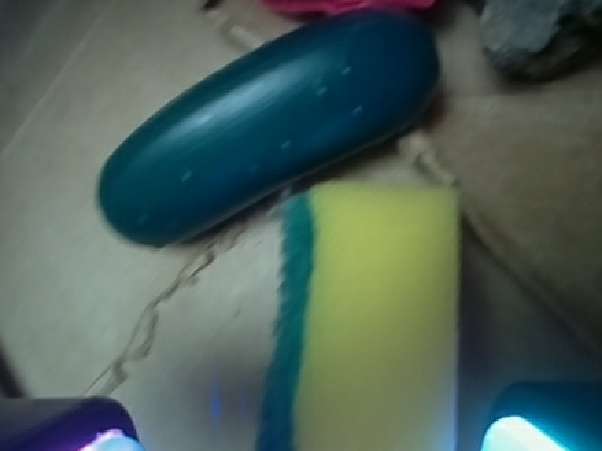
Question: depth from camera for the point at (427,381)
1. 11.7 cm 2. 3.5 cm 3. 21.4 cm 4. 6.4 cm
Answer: 4

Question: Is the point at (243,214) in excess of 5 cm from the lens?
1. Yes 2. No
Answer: 1

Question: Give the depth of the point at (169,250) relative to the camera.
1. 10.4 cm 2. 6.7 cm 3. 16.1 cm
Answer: 1

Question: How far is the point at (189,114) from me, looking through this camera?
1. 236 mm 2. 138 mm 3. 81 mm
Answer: 3

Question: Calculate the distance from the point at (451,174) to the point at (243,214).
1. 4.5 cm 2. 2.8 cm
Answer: 1

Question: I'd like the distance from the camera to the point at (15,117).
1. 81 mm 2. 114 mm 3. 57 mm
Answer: 2

